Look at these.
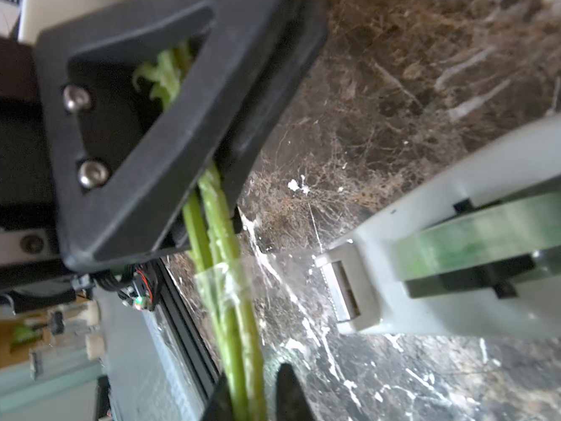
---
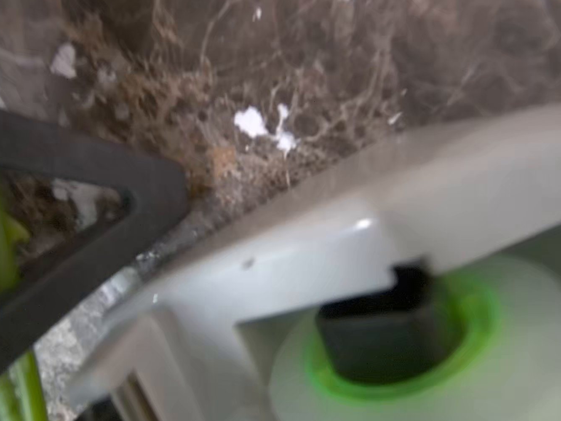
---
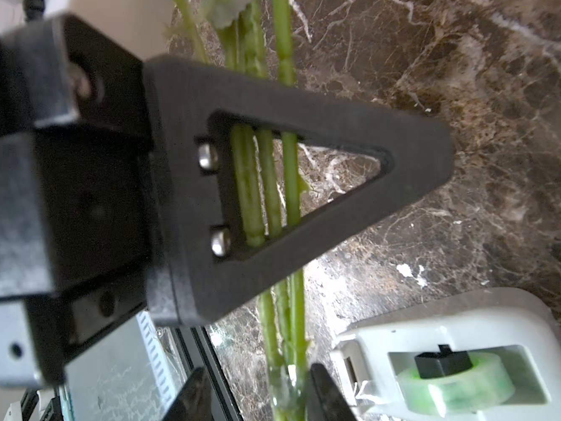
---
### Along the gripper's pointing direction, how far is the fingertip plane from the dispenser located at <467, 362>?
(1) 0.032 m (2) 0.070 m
1

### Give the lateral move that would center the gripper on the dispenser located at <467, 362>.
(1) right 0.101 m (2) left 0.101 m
1

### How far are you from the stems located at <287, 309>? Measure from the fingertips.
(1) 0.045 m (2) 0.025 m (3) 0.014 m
2

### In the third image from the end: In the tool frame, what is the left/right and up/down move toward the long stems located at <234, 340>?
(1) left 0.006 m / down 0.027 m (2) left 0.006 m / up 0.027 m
2

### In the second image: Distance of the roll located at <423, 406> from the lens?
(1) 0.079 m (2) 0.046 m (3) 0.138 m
2

